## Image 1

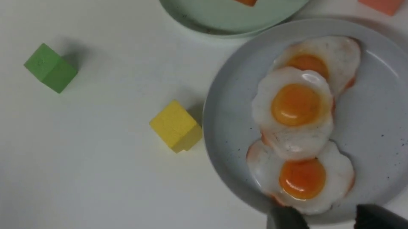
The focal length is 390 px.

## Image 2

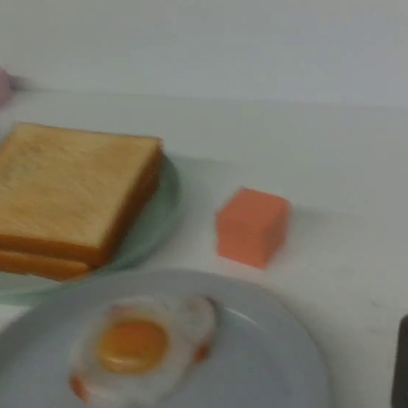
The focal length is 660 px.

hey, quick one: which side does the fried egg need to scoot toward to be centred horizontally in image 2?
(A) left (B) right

B

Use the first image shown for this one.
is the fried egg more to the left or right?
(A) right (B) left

A

